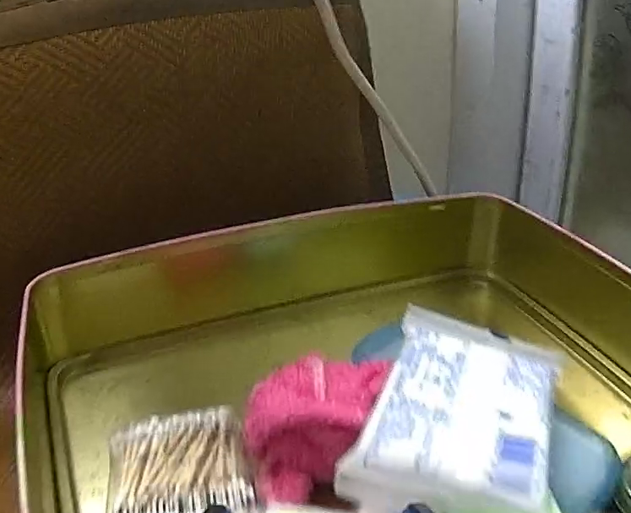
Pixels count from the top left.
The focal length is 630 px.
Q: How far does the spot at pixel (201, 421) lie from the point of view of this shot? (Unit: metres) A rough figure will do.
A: 0.27 metres
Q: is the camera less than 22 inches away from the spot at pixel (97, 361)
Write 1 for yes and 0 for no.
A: 1
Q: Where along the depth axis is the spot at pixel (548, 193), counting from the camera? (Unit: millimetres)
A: 525 millimetres
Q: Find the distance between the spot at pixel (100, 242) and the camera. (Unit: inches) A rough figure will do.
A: 14 inches
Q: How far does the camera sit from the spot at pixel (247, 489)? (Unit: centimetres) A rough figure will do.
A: 24 centimetres
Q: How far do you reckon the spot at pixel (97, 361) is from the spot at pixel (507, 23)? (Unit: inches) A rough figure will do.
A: 16 inches
